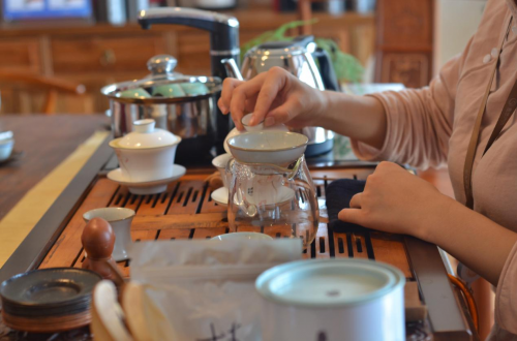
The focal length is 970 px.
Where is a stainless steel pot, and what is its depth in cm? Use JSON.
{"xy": [170, 107], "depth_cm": 137.6}
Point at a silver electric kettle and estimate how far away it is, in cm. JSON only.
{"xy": [300, 67], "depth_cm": 143.7}
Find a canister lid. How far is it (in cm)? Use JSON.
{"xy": [329, 282], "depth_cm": 78.4}
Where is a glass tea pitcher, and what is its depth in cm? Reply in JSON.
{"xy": [273, 199], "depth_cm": 106.1}
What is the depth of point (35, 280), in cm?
93.8
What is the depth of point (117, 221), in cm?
107.1
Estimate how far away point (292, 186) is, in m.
1.066
